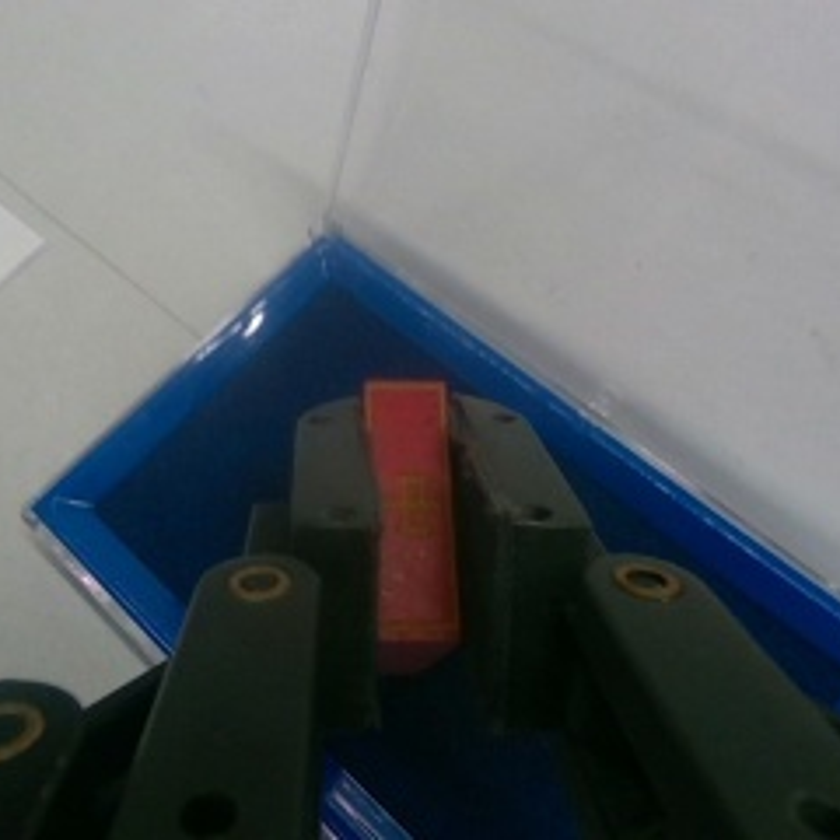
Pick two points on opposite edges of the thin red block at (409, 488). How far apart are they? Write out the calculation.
Actual span ≈ 4.1 cm
Edge pixels: (404, 378), (418, 671)
Span in the image = √((418 − 404)² + (671 − 378)²) = 293 px
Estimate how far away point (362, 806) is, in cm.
11.9
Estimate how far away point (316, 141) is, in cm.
19.3
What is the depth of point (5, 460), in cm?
16.5
